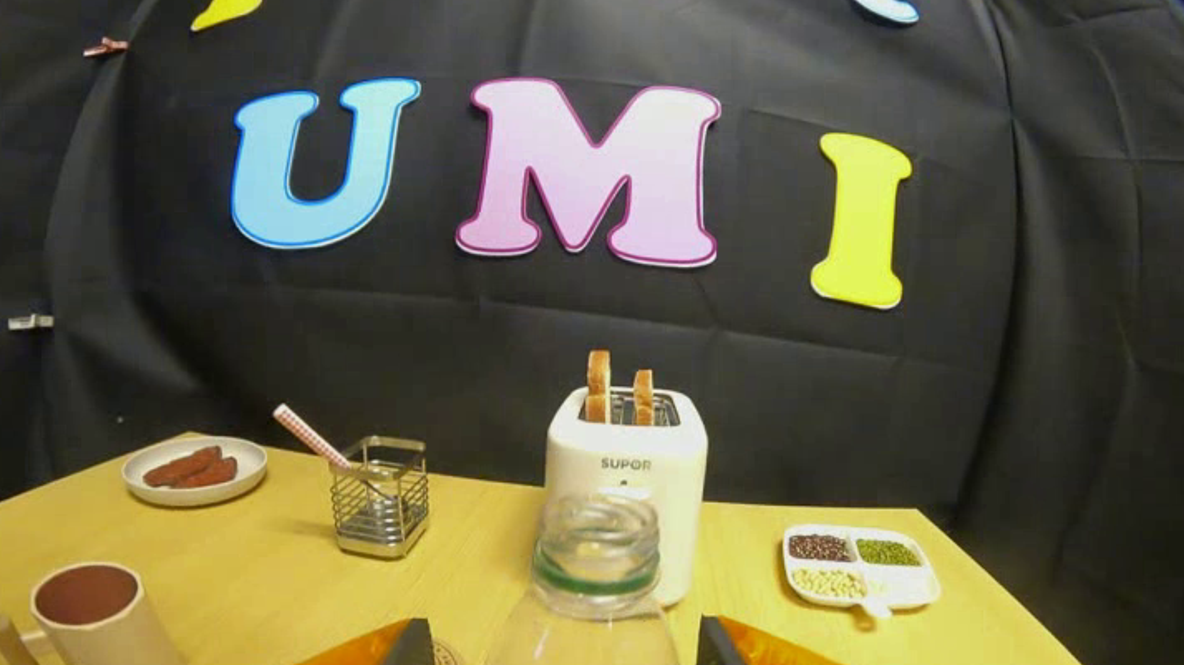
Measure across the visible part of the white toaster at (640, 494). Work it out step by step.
True size ≈ 11.1 cm
Edges: (545, 485), (702, 501)
Size in pixels = √((702 − 545)² + (501 − 485)²) = 158 px
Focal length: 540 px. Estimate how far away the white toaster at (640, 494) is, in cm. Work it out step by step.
Depth = focal length × true size ÷ size in pixels = 540 × 11.1 ÷ 158 = 37.9 cm
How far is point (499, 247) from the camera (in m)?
0.67
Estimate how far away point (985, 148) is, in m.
0.61
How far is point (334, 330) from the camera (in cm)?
71.5
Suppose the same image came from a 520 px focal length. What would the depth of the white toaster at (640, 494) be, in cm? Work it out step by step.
Depth = focal length × true size ÷ size in pixels = 520 × 11.1 ÷ 158 = 36.5 cm
